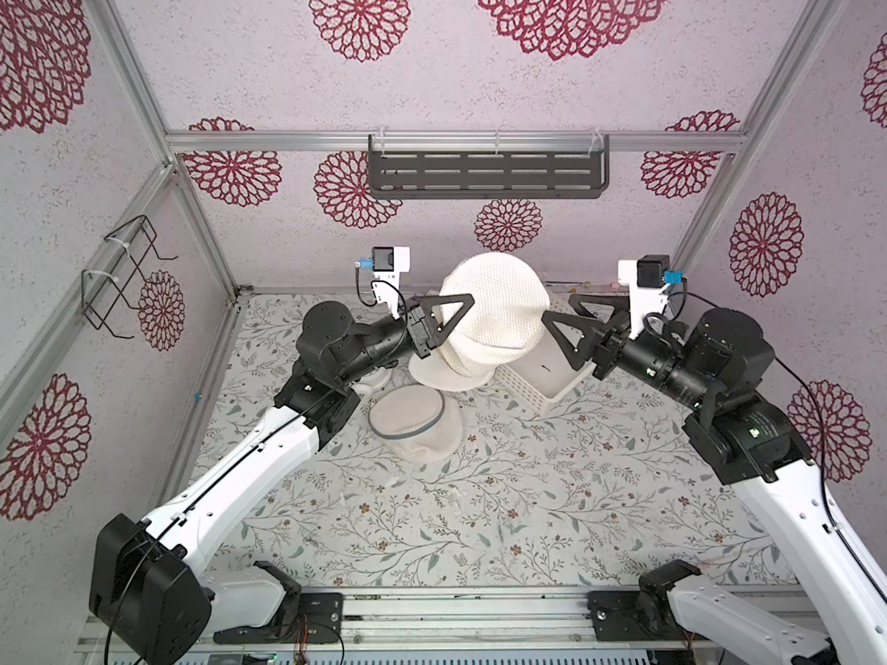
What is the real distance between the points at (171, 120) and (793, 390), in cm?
131.1
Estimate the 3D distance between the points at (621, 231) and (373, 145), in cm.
65.2
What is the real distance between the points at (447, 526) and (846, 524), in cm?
58.0
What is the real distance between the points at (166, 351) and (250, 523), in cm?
41.4
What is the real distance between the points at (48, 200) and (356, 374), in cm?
53.6
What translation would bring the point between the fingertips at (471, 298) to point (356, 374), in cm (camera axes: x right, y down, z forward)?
-14.8, 9.8, -4.0
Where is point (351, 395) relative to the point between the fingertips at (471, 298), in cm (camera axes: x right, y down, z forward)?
-15.0, 12.2, -6.4
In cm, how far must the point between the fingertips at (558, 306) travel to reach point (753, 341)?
22.2
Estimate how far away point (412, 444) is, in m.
0.895
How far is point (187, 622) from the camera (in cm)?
42.6
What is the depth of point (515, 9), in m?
0.794
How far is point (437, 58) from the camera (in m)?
0.852
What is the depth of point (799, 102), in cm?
85.3
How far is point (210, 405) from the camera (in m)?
1.029
